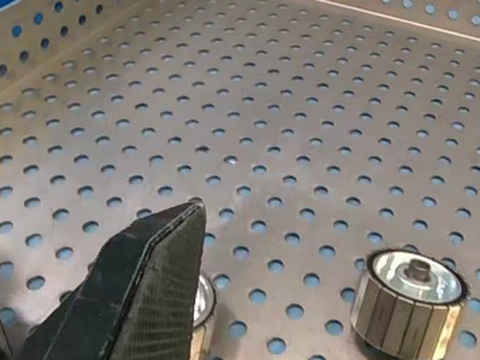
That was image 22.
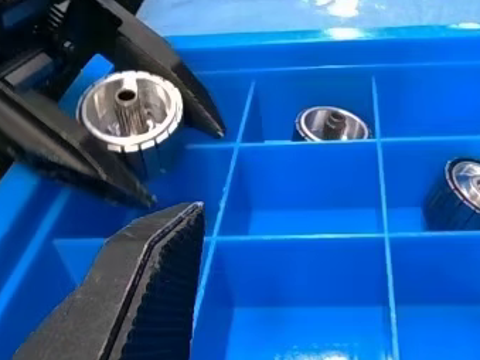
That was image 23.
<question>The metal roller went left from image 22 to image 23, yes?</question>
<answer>yes</answer>
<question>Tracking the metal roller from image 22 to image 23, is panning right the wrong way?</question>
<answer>yes</answer>
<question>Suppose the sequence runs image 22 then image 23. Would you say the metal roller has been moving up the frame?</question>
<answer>yes</answer>
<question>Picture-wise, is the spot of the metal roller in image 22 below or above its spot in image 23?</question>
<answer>below</answer>
